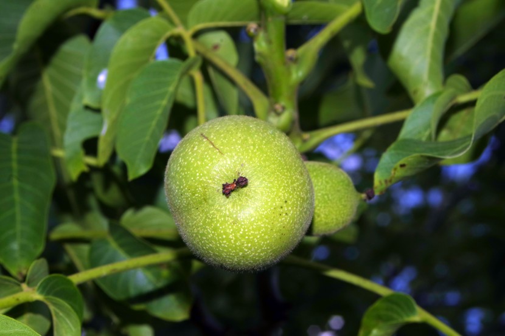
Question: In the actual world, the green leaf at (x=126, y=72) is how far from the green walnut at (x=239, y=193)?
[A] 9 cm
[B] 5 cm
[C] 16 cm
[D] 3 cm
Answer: A

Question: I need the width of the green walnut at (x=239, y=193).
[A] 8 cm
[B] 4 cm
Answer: B

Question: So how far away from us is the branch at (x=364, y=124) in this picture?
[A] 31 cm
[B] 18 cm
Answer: A

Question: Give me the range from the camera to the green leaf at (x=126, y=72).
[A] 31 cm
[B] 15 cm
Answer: A

